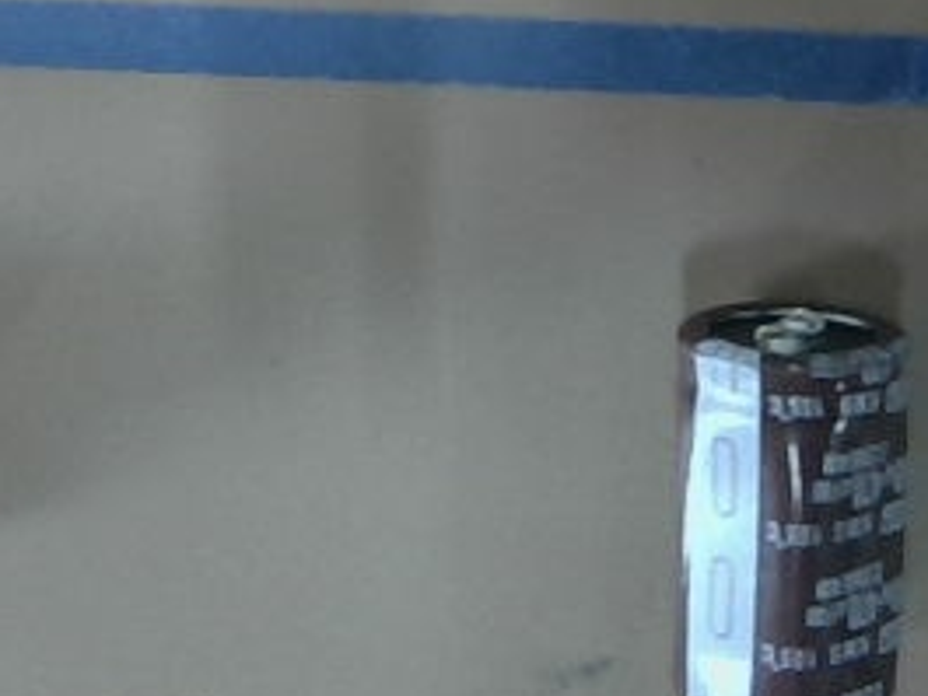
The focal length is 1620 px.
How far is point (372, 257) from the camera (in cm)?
23.0
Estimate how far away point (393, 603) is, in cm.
23.9
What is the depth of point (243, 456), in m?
0.237
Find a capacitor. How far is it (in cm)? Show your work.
Location: (796, 386)
Edges: (684, 522), (905, 522)
Apparent size = 905 - 684 = 221 px
Physical size ≈ 2.8 cm
Depth = focal length * physical size / apparent size = 1620 * 2.8 / 221 = 20.5 cm
